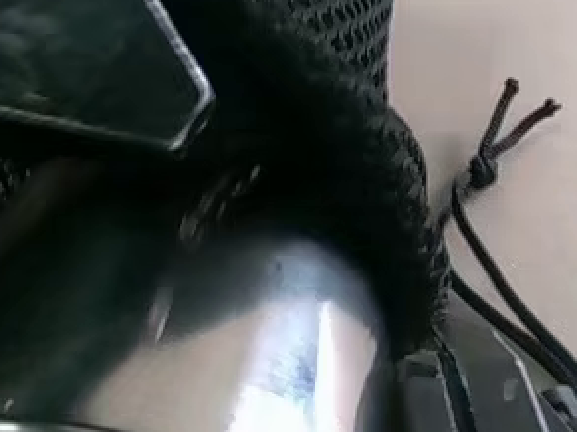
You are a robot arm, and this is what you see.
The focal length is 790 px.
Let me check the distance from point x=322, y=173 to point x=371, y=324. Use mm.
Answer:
15 mm
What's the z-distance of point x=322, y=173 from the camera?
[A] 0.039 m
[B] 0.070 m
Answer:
[B]
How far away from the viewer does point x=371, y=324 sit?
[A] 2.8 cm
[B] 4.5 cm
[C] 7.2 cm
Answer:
[C]
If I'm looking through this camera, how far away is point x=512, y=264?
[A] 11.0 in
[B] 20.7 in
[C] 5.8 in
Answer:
[C]
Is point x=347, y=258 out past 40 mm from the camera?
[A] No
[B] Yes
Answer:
[B]
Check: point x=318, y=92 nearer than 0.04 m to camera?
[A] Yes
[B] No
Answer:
[B]
